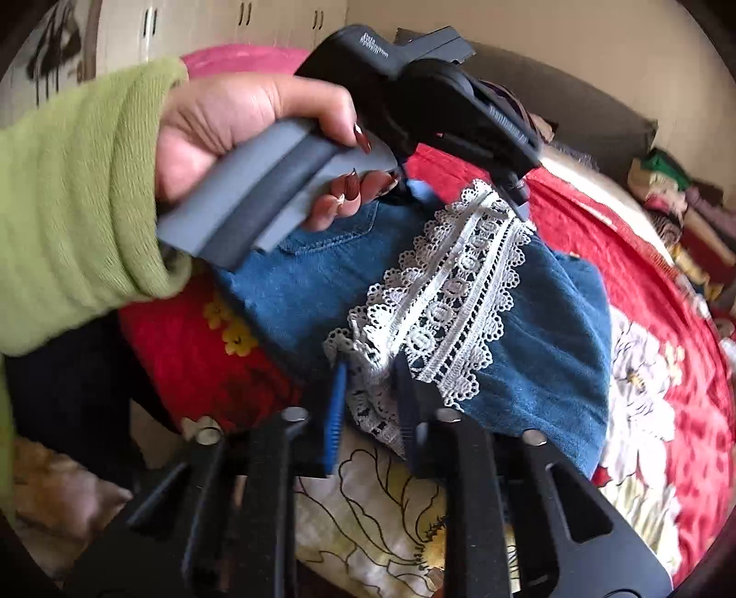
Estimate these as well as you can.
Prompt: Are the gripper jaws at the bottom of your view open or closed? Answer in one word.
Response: Open

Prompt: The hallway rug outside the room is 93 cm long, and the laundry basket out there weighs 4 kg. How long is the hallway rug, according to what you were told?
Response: 93 cm long

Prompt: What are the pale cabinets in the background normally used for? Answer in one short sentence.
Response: They are normally used for storing clothes and other household items.

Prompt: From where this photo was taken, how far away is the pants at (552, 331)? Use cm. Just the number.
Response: 13.7

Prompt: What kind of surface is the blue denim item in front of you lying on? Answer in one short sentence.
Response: It is lying on a bed with red and cream floral bedding.

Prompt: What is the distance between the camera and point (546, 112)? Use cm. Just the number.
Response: 136.1

